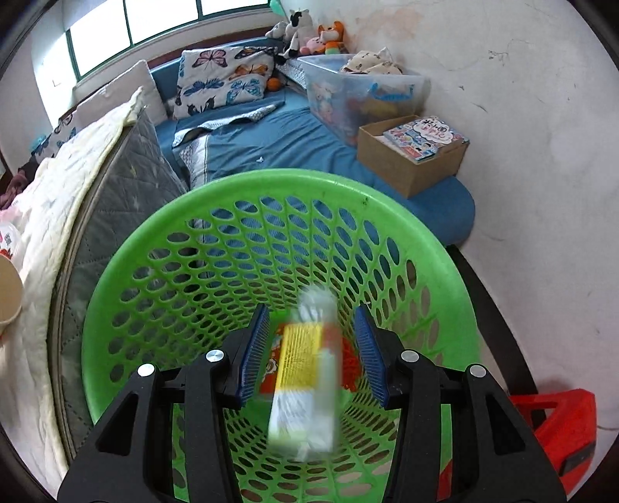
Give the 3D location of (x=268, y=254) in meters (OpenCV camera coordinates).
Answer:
(-0.047, 0.005, 0.256)

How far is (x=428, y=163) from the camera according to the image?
0.50m

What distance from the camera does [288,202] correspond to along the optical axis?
214 millimetres

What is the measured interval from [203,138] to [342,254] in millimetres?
868

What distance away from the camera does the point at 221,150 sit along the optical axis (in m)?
0.73

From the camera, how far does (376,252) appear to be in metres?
0.19

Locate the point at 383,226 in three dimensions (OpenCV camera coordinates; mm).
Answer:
(53, -17, 171)

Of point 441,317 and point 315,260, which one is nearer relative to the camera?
point 441,317

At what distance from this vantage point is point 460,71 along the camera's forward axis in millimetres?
422

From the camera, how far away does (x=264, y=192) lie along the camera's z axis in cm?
20.0

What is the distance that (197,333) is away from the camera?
0.808 feet

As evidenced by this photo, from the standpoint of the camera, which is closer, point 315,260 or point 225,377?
point 225,377

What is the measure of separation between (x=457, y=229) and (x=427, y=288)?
1.772 feet

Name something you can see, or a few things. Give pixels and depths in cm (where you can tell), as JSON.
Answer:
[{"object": "red stool", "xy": [557, 421]}, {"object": "basket", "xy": [271, 182], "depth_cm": 19.3}]

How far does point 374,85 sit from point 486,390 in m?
0.69

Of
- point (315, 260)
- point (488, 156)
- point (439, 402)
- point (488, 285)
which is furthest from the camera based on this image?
point (488, 285)

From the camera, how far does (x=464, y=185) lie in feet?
2.00

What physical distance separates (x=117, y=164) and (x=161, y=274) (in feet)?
0.61
